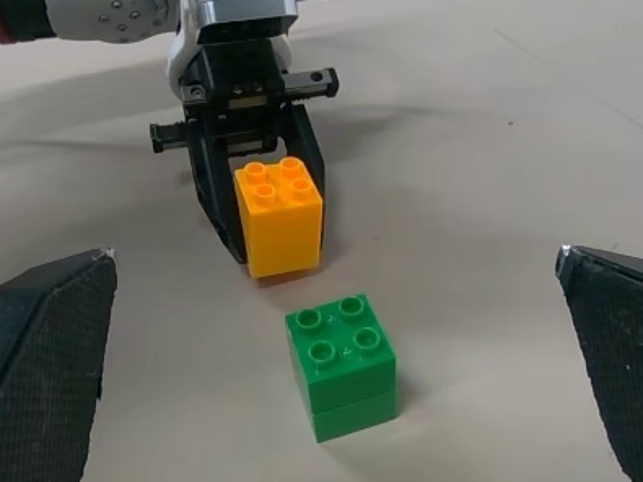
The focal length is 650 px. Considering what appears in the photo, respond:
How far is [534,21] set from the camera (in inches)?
17.55

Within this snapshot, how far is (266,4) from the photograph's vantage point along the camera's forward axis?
10.35 inches

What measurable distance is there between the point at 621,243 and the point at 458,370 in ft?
0.33

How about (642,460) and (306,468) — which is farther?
(306,468)

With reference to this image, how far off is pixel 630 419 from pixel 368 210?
0.768 feet

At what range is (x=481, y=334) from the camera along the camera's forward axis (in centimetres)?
25.9

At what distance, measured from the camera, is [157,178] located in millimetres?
351

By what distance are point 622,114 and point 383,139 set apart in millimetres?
130

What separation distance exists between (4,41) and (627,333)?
0.34 meters

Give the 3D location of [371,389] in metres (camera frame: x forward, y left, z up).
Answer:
(0.219, -0.017, -0.049)

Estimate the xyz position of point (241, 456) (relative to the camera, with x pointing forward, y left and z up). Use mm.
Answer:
(229, 28, -75)

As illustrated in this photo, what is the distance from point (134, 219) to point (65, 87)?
6.50 inches

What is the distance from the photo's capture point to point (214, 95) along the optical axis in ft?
0.93

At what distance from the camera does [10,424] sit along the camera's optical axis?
2.47 inches

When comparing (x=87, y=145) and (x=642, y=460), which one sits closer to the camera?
(x=642, y=460)

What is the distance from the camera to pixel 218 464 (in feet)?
0.75

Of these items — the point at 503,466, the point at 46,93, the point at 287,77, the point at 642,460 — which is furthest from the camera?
the point at 46,93

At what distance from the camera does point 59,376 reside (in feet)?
0.25

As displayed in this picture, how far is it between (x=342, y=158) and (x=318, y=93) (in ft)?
0.14

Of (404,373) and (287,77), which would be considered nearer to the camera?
(404,373)

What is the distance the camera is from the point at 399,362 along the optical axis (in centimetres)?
25.2

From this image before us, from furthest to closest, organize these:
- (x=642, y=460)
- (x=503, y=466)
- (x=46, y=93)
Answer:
(x=46, y=93), (x=503, y=466), (x=642, y=460)

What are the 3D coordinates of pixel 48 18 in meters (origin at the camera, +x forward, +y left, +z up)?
(0.317, 0.140, 0.114)
